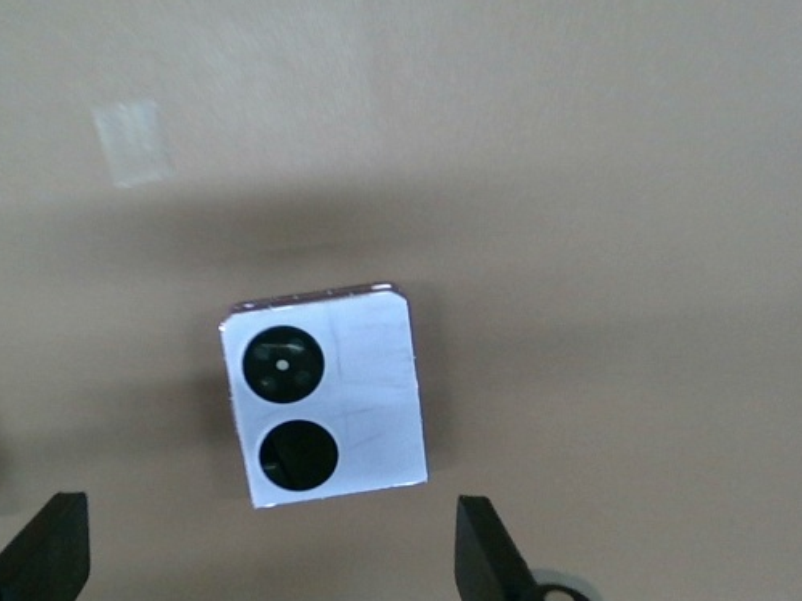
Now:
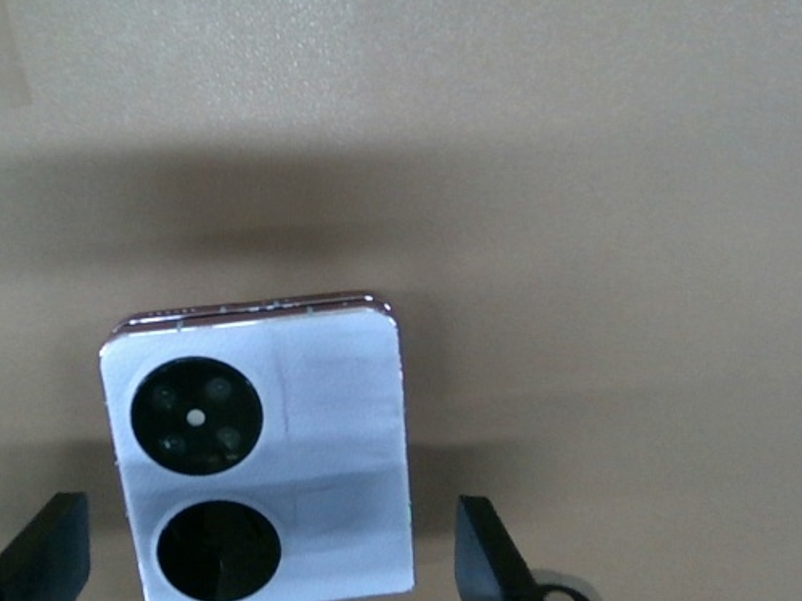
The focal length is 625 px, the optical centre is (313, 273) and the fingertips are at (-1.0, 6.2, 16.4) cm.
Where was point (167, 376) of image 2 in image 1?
[264, 339]
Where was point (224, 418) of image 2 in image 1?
[300, 365]
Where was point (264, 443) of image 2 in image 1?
[325, 381]
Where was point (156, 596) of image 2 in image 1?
[258, 488]
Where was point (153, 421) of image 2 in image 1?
[255, 368]
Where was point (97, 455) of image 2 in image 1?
[213, 395]
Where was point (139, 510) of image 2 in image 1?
[246, 428]
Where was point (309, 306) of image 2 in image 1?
[350, 292]
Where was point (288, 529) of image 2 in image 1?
[342, 439]
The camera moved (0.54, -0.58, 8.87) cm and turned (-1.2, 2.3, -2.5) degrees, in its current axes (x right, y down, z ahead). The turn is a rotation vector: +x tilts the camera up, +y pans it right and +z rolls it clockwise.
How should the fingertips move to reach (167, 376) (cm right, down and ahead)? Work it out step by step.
Same point in image 1: (264, 339)
Lens distortion: small
With the camera's turn undone = (264, 339) rotated by (1.2, -2.3, 2.5) degrees = (236, 323)
Disparity in x = 236 - 167 = 69 px
Pixels from centre = 236 - 313 = -77 px
Depth = (focal length * move right - pixels from centre * move ahead) / disparity = (625 * 0.54 - (-77) * 8.87) / 69 = (337.5 - (-682.99)) / 69 = 1020.49 / 69 = 14.8 cm
Right of the camera = (x - centre x) * depth / focal length = (167 - 313) * 14.8 / 625 = -3.5 cm
Down from the camera = (y - centre y) * depth / focal length = (376 - 273) * 14.8 / 625 = 2.4 cm
From the fingertips = (right, down, depth) - fingertips = (-3.5, 2.4, 14.8) - (-1.0, 6.2, 16.4) = (-2.5, -3.8, -1.6) cm
Is that point where the fingertips would close? no
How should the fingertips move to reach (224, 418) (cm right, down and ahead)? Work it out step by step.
Same point in image 1: (300, 365)
Lens distortion: small
With the camera's turn undone = (300, 365) rotated by (1.2, -2.3, 2.5) degrees = (271, 351)
Disparity in y = 351 - 418 = -67 px
Pixels from centre = 351 - 273 = 78 px
Depth = (focal length * move down - pixels from centre * move ahead) / disparity = (625 * (-0.58) - 78 * 8.87) / (-67) = (-362.5 - 691.86) / (-67) = -1054.36 / (-67) = 15.7 cm
Right of the camera = (x - centre x) * depth / focal length = (224 - 313) * 15.7 / 625 = -2.2 cm
Down from the camera = (y - centre y) * depth / focal length = (418 - 273) * 15.7 / 625 = 3.6 cm
From the fingertips = (right, down, depth) - fingertips = (-2.2, 3.6, 15.7) - (-1.0, 6.2, 16.4) = (-1.2, -2.6, -0.7) cm
Is that point where the fingertips would close? no
